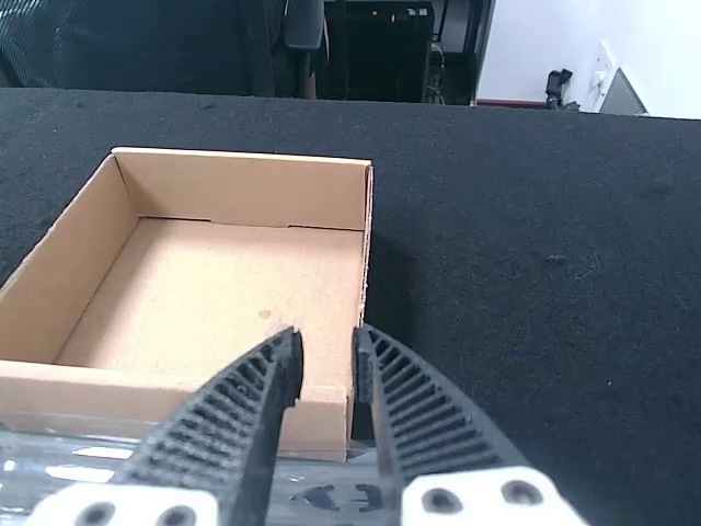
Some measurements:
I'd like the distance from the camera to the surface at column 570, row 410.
9.2 inches
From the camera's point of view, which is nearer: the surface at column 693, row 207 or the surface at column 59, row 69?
the surface at column 693, row 207
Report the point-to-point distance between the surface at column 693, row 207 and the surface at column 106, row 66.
30.4 inches
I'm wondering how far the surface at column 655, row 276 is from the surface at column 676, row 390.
3.0 inches
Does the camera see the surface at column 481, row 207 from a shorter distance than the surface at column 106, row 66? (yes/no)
yes
